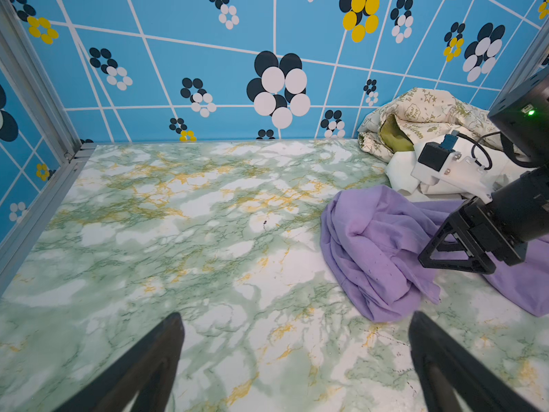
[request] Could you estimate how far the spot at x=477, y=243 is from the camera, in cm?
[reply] 22.7 cm
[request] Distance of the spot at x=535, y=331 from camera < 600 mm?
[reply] yes
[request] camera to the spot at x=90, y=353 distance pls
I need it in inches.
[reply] 10.9 in
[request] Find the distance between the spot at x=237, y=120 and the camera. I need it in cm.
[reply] 58.3 cm
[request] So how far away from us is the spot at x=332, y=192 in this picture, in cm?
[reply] 46.8 cm
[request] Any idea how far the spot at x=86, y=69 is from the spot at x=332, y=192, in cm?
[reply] 53.2 cm
